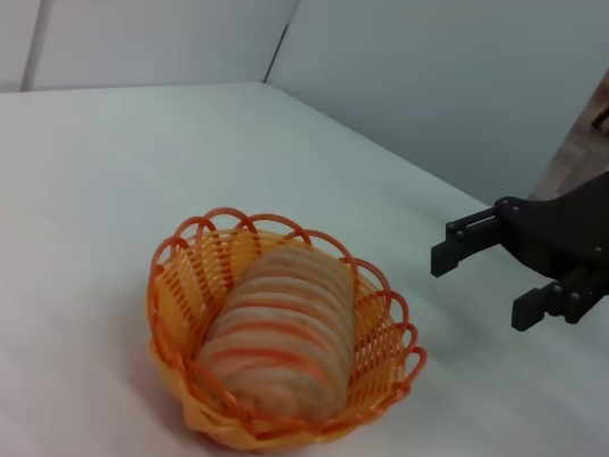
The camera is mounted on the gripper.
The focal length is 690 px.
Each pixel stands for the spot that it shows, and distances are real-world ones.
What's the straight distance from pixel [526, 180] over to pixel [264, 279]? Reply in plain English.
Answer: About 601 millimeters apart.
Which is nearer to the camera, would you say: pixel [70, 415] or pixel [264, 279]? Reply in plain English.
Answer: That's pixel [70, 415].
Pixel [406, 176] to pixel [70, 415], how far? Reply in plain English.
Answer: Roughly 581 millimeters in a straight line.
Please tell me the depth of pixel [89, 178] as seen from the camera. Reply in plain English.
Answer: Maybe 467 millimeters.
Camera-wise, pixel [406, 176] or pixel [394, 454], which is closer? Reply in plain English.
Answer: Pixel [394, 454] is nearer the lens.
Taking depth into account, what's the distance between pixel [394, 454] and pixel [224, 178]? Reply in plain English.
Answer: About 291 millimeters apart.
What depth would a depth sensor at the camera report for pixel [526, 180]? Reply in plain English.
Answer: Around 863 millimeters.
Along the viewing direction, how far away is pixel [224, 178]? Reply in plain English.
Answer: The depth is 567 millimeters.
